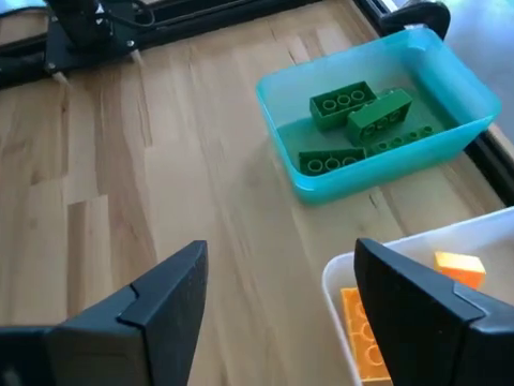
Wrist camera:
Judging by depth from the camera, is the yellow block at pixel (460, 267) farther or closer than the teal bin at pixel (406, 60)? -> Closer.
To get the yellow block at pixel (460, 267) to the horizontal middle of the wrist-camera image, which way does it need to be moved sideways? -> Left.
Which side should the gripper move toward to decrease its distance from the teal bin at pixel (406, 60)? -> Right.
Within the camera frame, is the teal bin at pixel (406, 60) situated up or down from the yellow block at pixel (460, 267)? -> Up.
